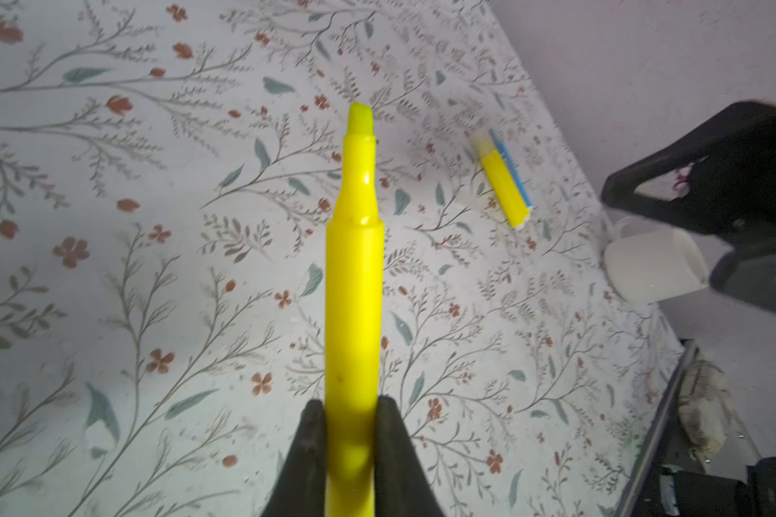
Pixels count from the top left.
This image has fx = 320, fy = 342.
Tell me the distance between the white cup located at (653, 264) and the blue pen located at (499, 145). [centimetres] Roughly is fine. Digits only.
26
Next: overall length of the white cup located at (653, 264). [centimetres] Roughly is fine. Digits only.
14
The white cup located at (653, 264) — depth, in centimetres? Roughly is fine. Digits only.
43
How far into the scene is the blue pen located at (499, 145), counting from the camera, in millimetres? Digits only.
422
